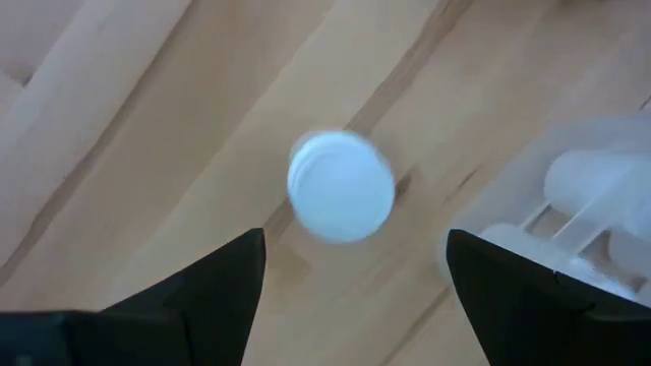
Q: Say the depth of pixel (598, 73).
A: around 192 millimeters
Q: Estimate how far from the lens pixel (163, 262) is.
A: around 191 millimeters
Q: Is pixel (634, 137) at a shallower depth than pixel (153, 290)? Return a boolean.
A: false
